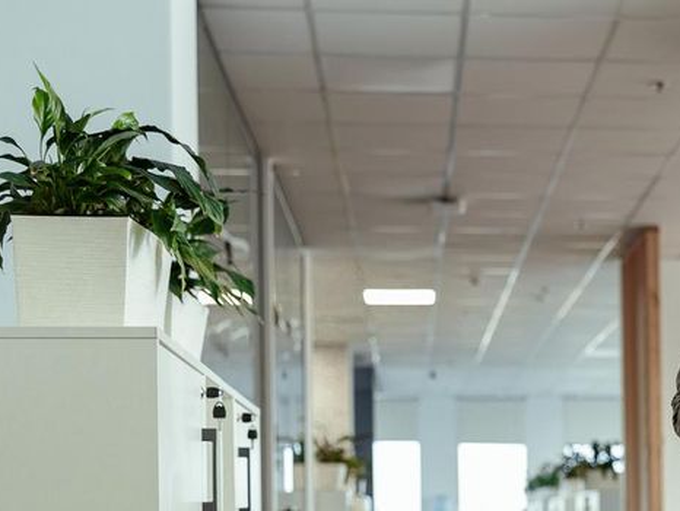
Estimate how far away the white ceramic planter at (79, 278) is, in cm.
268.8
